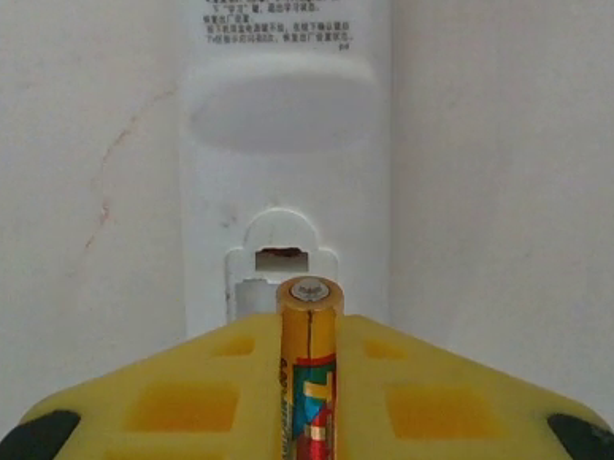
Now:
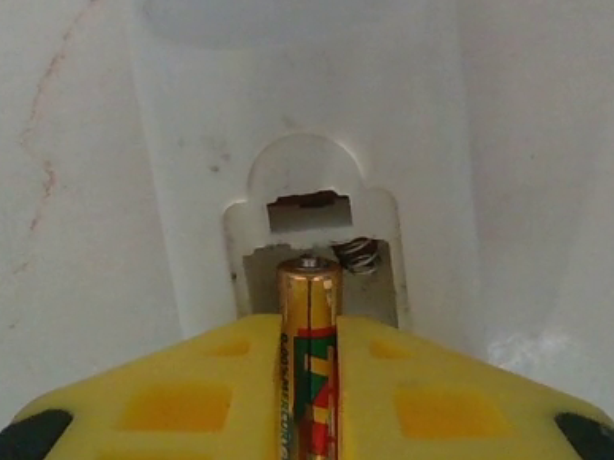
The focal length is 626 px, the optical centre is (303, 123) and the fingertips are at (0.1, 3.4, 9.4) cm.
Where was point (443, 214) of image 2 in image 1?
[367, 273]
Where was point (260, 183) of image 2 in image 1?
[253, 238]
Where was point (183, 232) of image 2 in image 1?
[198, 263]
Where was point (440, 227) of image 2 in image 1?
[364, 281]
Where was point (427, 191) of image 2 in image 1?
[358, 256]
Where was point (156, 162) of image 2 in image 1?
[186, 216]
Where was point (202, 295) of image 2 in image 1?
[204, 310]
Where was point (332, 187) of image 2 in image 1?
[298, 246]
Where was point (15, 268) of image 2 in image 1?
[69, 273]
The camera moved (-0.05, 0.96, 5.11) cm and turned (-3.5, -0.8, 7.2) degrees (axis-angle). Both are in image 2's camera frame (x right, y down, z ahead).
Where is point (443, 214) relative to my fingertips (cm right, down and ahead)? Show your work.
In image 1: (367, 273)
Lens distortion: small
With the camera's turn undone = (367, 273) rotated by (3.5, 0.8, -7.2) degrees = (391, 224)
Parallax in x = 391 - 443 = -52 px
Pixels from centre = 391 - 303 = 88 px
Depth = (focal length * move right - pixels from centre * move ahead) / parallax = (626 * (-0.05) - 88 * 5.11) / (-52) = (-31.3 - 449.68) / (-52) = -480.98 / (-52) = 9.2 cm
Right of the camera = (x - centre x) * depth / focal length = (443 - 303) * 9.2 / 626 = 2.1 cm
Down from the camera = (y - centre y) * depth / focal length = (214 - 123) * 9.2 / 626 = 1.3 cm
Offset = (right, down, depth) - fingertips = (2.1, 1.3, 9.2) - (0.1, 3.4, 9.4) = (2.0, -2.1, -0.2) cm
If I closed now, would that point be between the fingertips? no
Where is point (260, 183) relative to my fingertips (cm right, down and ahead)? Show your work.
In image 1: (253, 238)
Lens distortion: small
With the camera's turn undone = (253, 238) rotated by (3.5, 0.8, -7.2) degrees = (274, 204)
Parallax in y = 204 - 183 = 21 px
Pixels from centre = 204 - 123 = 81 px
Depth = (focal length * move down - pixels from centre * move ahead) / parallax = (626 * 0.96 - 81 * 5.11) / 21 = (600.96 - 413.91) / 21 = 187.05 / 21 = 8.9 cm
Right of the camera = (x - centre x) * depth / focal length = (260 - 303) * 8.9 / 626 = -0.6 cm
Down from the camera = (y - centre y) * depth / focal length = (183 - 123) * 8.9 / 626 = 0.9 cm
Offset = (right, down, depth) - fingertips = (-0.6, 0.9, 8.9) - (0.1, 3.4, 9.4) = (-0.7, -2.5, -0.5) cm
If I closed now, would that point be between the fingertips? no
